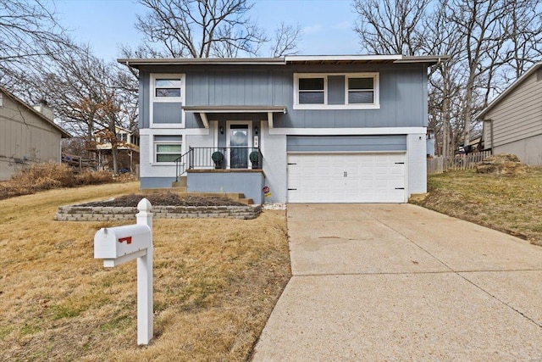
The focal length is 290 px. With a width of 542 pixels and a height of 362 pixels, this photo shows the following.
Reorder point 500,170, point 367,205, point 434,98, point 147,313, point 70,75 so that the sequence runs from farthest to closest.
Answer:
point 434,98 → point 500,170 → point 367,205 → point 70,75 → point 147,313

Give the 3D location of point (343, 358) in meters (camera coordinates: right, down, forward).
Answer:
(0.54, 1.32, 2.16)

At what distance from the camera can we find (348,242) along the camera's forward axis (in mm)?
5461

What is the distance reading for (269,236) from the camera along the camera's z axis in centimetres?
563

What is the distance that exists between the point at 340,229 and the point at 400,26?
70.8ft

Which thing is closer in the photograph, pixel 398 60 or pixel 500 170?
pixel 398 60

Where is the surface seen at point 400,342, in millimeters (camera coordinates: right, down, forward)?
(1050, 1306, 2346)

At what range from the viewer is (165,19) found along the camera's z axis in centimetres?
2158

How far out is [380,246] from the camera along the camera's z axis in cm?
513

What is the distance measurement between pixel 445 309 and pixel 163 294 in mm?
2929

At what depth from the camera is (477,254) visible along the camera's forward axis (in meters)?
4.57

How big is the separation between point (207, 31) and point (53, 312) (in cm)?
2368

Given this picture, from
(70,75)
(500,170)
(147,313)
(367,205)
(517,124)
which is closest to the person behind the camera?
(147,313)

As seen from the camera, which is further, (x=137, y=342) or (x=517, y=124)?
(x=517, y=124)

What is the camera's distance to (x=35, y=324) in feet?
8.90

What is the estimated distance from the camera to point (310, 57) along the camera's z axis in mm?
10250

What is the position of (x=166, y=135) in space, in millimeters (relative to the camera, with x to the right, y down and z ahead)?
(-3904, -1707, 10844)

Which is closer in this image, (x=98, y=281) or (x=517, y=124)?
(x=98, y=281)

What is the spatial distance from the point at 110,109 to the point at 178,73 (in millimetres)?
15766

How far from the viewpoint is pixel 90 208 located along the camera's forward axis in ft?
23.0

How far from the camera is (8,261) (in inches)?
175

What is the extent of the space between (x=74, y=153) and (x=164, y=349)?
39.6 meters

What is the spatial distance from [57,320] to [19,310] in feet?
1.89
